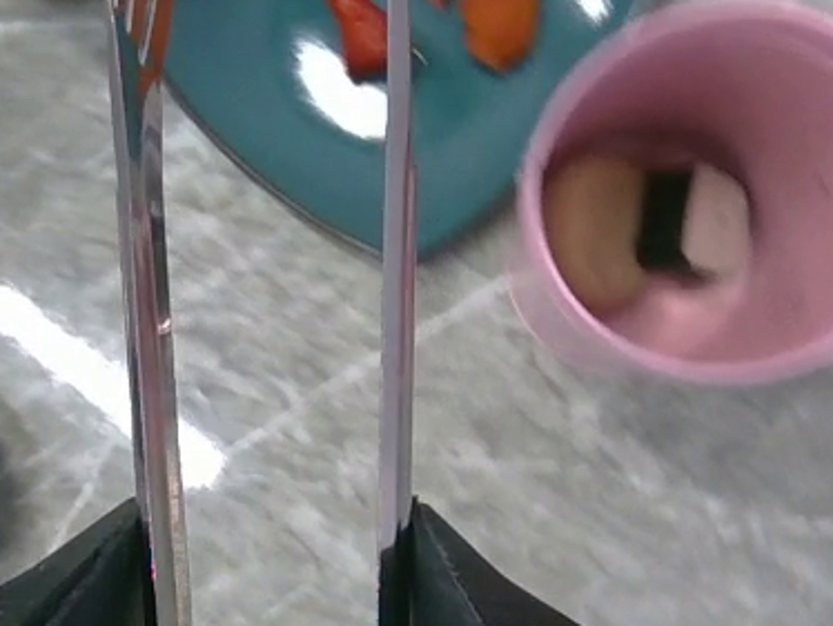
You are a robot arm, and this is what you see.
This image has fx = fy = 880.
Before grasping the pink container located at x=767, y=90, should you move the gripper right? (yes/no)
Yes

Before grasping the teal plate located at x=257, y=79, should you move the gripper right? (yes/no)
No

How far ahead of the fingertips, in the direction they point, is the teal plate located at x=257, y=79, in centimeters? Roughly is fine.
~29 cm

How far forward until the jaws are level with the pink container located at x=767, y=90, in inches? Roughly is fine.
~7 in

